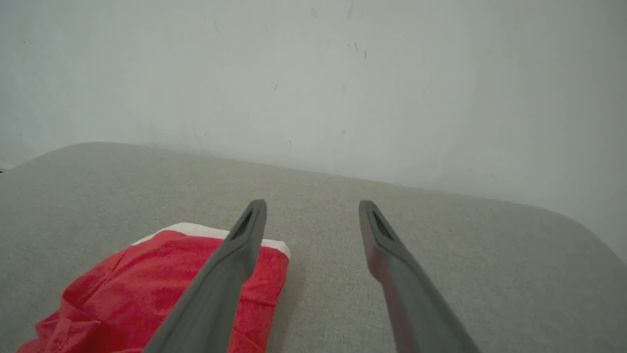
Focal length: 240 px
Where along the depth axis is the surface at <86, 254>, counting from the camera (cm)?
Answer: ~25.6 centimeters
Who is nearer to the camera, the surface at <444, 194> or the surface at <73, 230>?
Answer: the surface at <73, 230>
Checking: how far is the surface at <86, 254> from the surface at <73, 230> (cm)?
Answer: ~5.3 centimeters
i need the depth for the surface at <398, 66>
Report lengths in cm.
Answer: ~42.6 centimeters
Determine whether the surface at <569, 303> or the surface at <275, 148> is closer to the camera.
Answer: the surface at <569, 303>
